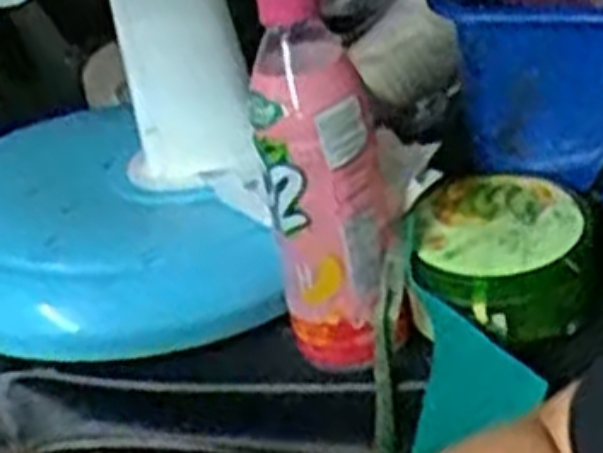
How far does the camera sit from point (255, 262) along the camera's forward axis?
72.1 cm

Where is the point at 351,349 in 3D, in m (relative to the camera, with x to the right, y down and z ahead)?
(0.026, 0.065, 0.668)

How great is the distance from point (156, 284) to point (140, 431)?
0.270 ft

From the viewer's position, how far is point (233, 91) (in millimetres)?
852

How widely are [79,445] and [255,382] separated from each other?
0.11 m

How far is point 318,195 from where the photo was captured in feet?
2.06

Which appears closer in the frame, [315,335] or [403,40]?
[315,335]

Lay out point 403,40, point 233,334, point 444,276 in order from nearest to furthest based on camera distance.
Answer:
point 444,276 → point 233,334 → point 403,40

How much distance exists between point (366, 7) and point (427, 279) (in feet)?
0.86

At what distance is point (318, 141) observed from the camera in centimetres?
60.8

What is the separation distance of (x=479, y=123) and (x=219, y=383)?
20.4 cm

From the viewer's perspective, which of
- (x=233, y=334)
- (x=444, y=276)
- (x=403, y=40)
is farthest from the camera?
(x=403, y=40)

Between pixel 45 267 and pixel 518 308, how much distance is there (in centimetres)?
26.9

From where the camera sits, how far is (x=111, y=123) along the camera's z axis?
86.5 centimetres

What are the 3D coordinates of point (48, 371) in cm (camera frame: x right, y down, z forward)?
(-14.3, 8.2, 70.9)

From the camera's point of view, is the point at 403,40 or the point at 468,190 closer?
the point at 468,190

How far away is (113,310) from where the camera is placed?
0.70 metres

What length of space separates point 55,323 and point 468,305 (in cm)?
23.4

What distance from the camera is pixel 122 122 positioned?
0.87 metres

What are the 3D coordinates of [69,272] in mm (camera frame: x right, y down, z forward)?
(-133, 27, 719)

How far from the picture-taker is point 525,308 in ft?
2.11

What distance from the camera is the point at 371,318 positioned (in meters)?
0.65

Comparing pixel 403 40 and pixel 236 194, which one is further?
pixel 403 40
